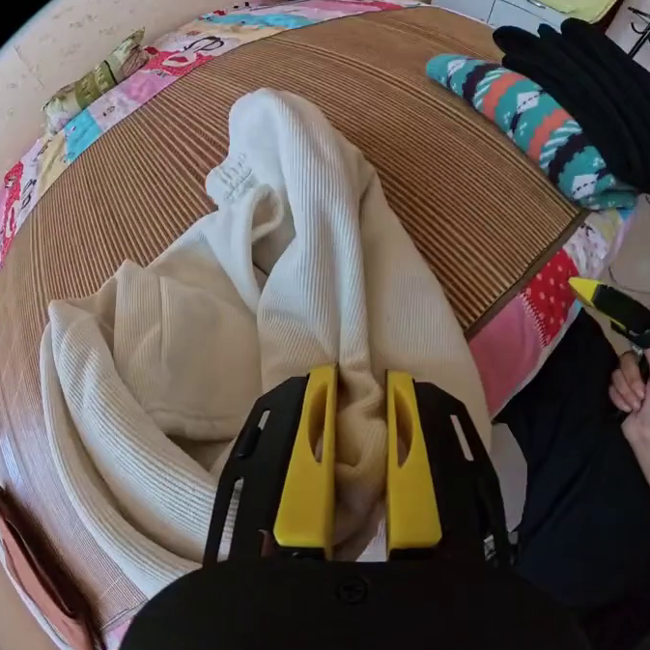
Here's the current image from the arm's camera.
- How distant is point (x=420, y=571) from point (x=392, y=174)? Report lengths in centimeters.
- 36.6 cm
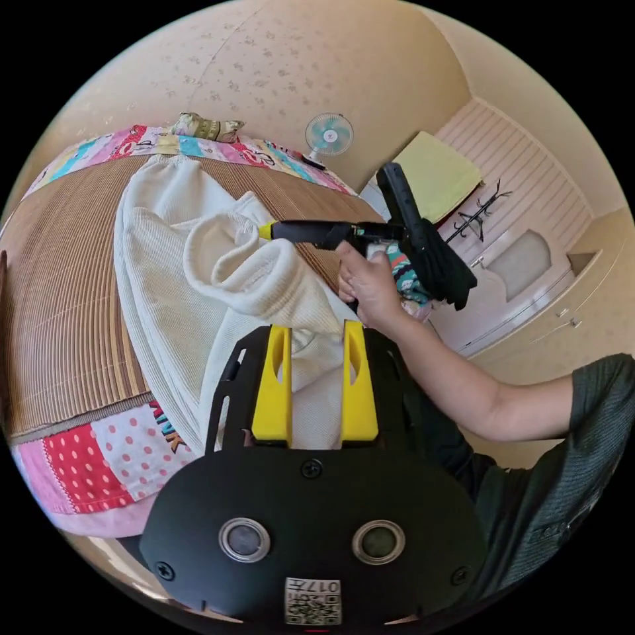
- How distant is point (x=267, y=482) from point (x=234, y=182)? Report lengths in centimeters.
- 78.2 cm
